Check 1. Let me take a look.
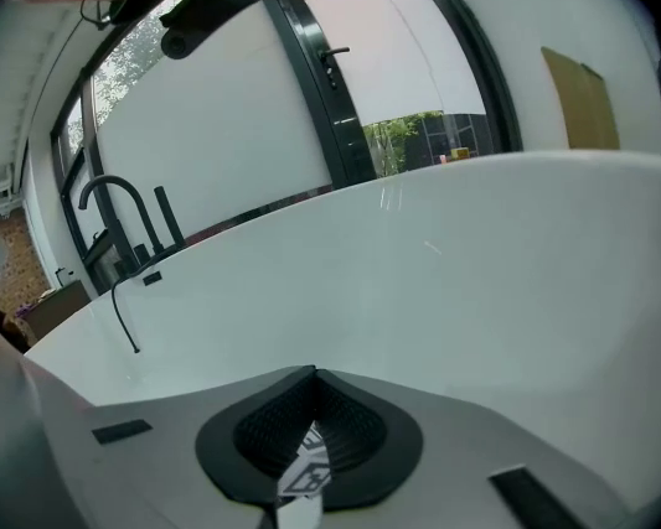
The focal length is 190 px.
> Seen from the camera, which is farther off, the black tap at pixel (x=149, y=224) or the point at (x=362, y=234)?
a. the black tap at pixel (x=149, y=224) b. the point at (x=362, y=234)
a
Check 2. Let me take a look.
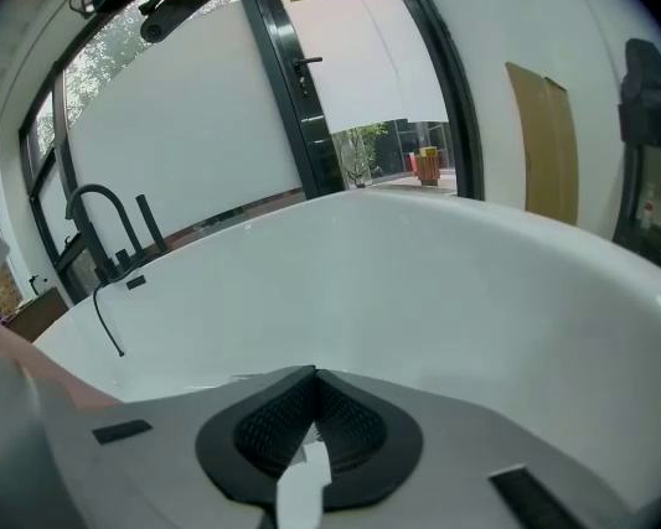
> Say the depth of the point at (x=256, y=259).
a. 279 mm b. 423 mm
b
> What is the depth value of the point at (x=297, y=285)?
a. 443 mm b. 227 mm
a
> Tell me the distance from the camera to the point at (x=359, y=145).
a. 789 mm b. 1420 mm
a
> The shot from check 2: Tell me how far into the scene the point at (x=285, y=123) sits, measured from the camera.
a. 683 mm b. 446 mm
a
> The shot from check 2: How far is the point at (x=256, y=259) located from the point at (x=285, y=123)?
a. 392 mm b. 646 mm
b
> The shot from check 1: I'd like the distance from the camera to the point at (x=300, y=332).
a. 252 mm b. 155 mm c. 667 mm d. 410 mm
d
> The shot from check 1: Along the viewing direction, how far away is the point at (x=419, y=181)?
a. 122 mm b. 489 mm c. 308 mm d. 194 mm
c
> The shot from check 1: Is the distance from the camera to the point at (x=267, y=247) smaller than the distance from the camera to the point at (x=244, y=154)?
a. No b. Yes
b
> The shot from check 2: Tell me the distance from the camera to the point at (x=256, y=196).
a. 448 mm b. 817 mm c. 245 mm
b
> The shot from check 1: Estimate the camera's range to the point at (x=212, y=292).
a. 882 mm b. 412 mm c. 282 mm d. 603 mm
b
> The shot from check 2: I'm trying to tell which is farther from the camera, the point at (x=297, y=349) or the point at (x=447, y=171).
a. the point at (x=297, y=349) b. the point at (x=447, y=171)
b
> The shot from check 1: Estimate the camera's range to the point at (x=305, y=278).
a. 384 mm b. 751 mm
a
